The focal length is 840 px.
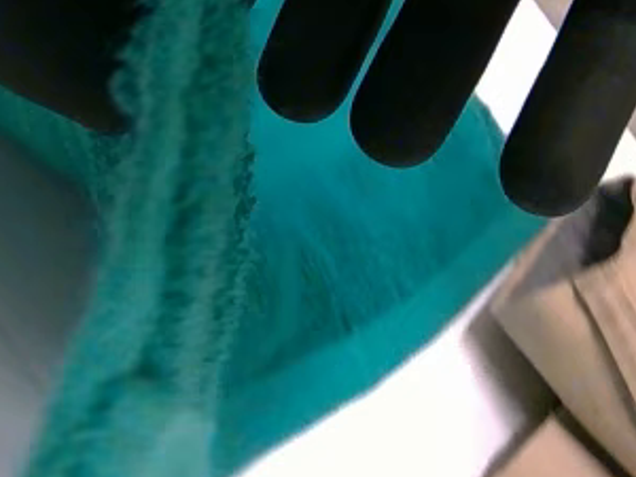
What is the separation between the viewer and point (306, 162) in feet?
0.883

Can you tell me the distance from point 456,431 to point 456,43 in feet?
0.548

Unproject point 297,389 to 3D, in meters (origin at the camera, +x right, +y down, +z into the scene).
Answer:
(-0.005, 0.038, 0.216)

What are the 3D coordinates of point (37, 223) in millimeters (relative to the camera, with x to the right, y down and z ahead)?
(-64, -3, 189)

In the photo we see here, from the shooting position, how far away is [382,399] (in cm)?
24.7

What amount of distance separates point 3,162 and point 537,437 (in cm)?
17.3

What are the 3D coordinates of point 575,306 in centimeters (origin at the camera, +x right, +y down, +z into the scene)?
(7.9, 2.1, 26.0)

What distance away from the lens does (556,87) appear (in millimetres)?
123

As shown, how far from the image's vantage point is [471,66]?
5.10 inches

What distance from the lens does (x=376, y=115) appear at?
0.130 metres

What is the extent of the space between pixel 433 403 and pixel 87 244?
12.3 cm

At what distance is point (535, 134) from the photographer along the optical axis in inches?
4.86

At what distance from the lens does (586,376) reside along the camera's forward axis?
25.7 centimetres

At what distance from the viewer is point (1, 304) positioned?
173mm

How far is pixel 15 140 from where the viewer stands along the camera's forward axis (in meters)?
0.196
